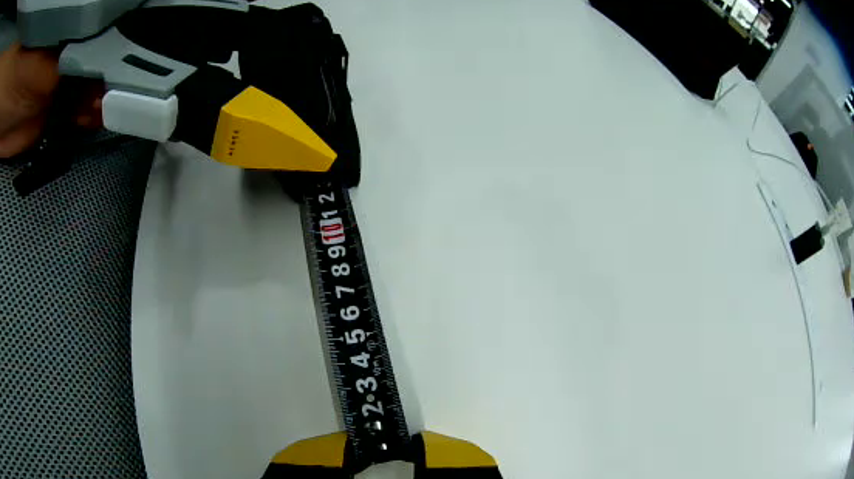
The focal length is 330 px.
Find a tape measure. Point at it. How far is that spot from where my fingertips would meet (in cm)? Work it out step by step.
Where the fingertips would meet: pixel (394, 419), depth ≈ 12.5 cm
Tape measure: pixel (358, 360), depth ≈ 11.6 cm
Ahead = object depth - fingertip depth = 11.6 - 12.5 = -0.9 cm
Right of the fingertips ≈ -1.4 cm
Down from the fingertips ≈ -2.9 cm
Distance = sqrt(ahead^2 + right^2 + down^2) = sqrt((-0.9)^2 + (-1.4)^2 + (-2.9)^2) = 3.3 cm
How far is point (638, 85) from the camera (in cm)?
20.8
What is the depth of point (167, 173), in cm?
19.0
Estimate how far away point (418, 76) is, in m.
0.205
